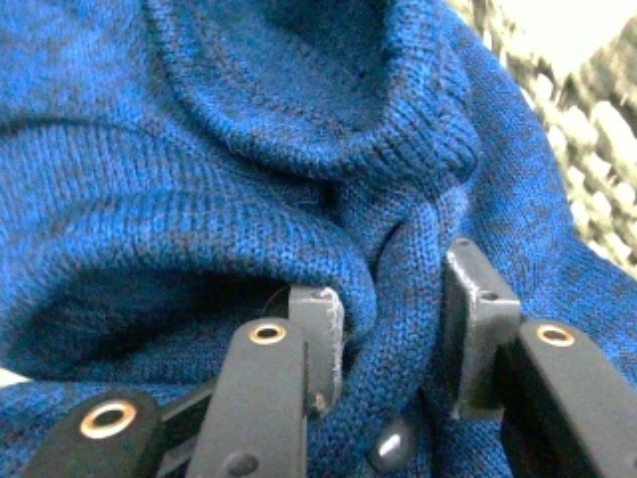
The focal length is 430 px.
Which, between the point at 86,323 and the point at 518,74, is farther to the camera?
the point at 518,74

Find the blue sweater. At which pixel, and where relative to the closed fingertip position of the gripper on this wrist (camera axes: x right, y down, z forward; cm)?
(223, 180), offset (-3.6, -2.0, -2.3)

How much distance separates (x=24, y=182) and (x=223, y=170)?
39 mm

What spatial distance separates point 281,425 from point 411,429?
44 millimetres

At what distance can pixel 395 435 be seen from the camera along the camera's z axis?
0.279 feet

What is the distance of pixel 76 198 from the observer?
87 millimetres

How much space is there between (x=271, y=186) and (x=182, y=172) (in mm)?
18

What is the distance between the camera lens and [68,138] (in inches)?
3.52

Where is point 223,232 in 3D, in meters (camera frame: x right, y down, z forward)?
(-0.017, -0.001, 0.081)

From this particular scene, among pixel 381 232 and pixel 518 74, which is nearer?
pixel 381 232

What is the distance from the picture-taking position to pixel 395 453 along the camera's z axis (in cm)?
8.4

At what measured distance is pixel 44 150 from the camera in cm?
9.0

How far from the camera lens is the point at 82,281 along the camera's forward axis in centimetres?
8.3

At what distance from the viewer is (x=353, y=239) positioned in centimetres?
9.1

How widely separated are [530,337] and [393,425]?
34 mm

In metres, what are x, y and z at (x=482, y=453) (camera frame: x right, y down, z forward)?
(0.033, 0.043, 0.083)

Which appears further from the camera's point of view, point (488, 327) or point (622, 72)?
point (622, 72)

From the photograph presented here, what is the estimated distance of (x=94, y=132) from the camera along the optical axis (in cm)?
9.0
